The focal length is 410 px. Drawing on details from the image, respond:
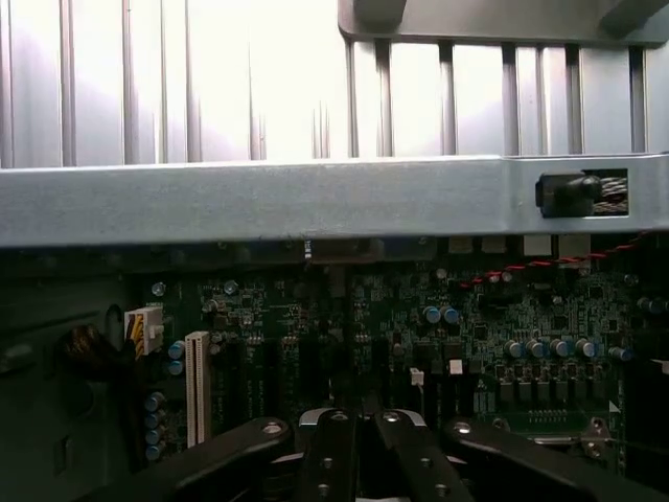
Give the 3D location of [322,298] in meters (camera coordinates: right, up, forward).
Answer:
(-0.006, -0.024, 0.236)

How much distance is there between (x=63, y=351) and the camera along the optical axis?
17.1 centimetres

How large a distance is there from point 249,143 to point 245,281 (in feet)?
0.288

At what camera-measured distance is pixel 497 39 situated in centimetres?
25.3

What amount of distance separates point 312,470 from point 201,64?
254 mm

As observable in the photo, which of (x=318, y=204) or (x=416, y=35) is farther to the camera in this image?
(x=416, y=35)

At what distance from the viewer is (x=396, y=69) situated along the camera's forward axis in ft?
0.848

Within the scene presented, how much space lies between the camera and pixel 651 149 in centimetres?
25.2

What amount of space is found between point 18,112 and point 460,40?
11.07 inches

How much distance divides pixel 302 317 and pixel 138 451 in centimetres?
11.7

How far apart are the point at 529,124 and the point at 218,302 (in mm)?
217

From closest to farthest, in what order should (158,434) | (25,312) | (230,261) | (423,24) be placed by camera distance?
1. (230,261)
2. (25,312)
3. (158,434)
4. (423,24)

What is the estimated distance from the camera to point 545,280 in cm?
23.4

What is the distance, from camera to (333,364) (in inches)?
9.23

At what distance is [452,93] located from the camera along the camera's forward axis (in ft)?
0.845

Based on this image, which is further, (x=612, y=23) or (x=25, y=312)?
(x=612, y=23)

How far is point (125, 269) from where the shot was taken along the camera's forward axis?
133 mm

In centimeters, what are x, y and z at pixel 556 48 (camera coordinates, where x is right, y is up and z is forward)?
(14.1, 13.1, 25.6)

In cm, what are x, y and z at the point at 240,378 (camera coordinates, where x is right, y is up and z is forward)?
(-5.3, -7.0, 23.5)

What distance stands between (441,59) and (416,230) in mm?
218

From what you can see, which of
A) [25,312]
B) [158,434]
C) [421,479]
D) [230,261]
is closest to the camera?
[421,479]

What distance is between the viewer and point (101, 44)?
0.257 metres
